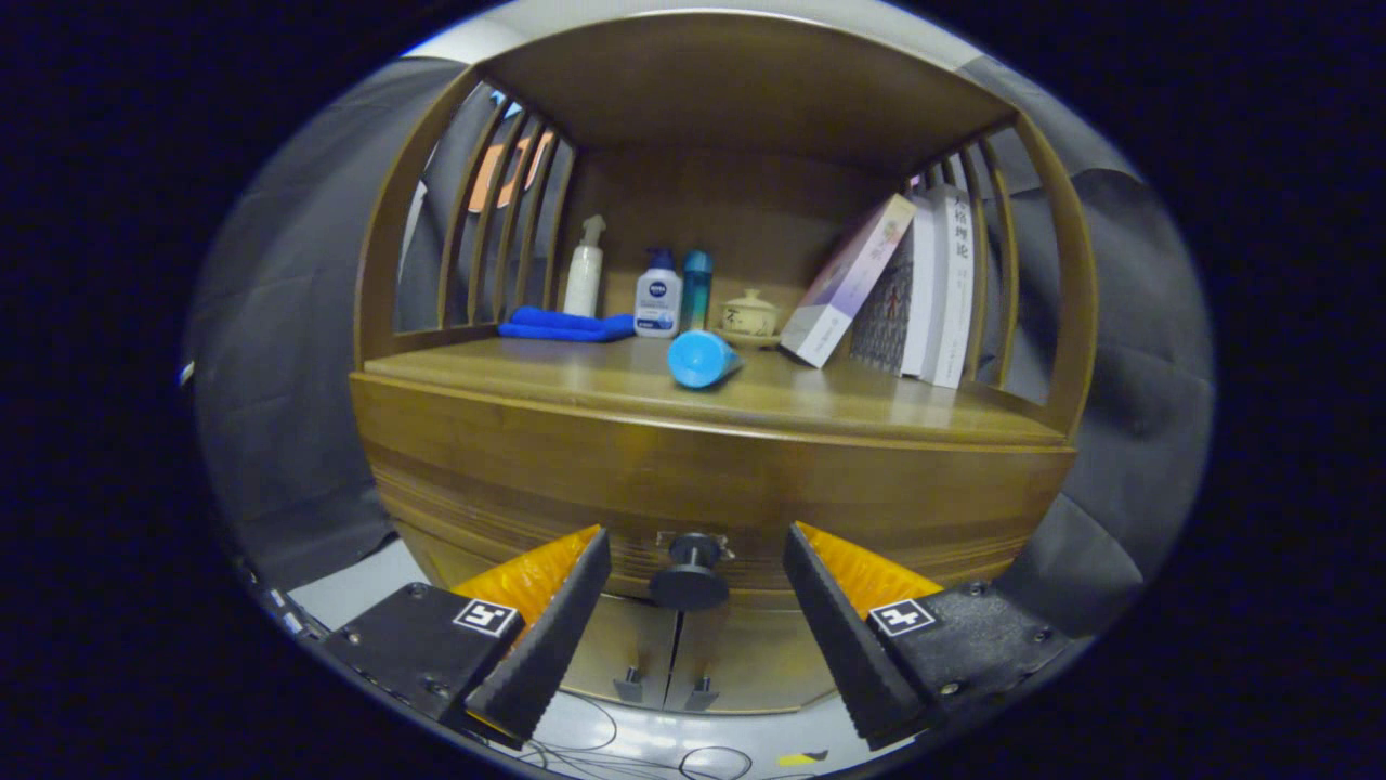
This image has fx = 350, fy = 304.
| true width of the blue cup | 30 mm |
